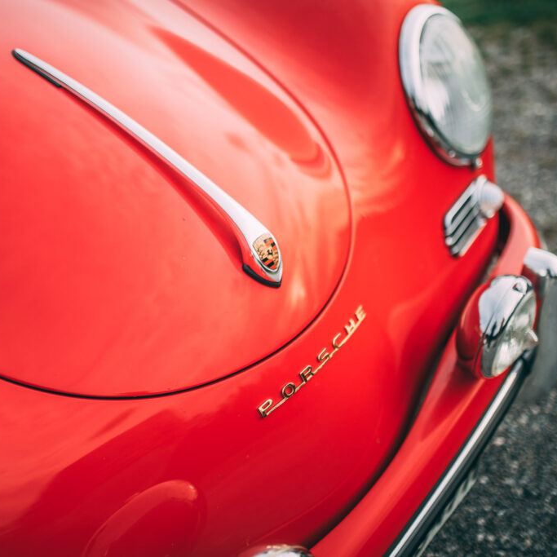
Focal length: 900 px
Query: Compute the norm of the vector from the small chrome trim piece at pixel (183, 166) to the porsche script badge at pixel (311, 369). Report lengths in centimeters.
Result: 24.1 cm
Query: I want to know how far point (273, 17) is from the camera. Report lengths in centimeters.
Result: 111.6 cm
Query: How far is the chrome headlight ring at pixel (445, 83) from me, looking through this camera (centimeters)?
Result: 106.8 cm
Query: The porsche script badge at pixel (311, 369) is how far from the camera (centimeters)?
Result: 87.6 cm
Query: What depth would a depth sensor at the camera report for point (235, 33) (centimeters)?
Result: 110.4 cm
